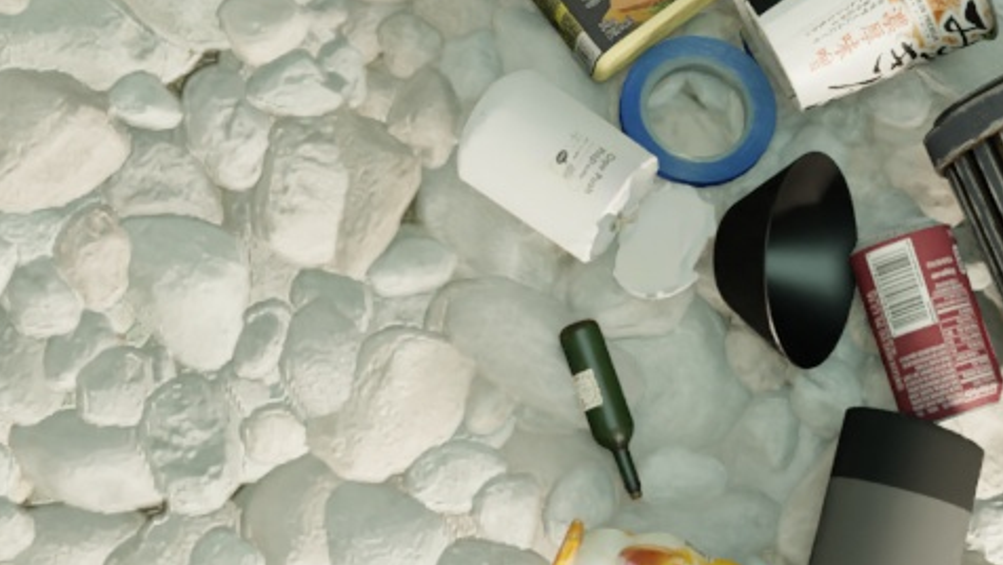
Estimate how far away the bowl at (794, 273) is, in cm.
111.3
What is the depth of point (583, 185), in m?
1.075
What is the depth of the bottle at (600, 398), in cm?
110.8
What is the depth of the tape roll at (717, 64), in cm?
116.1
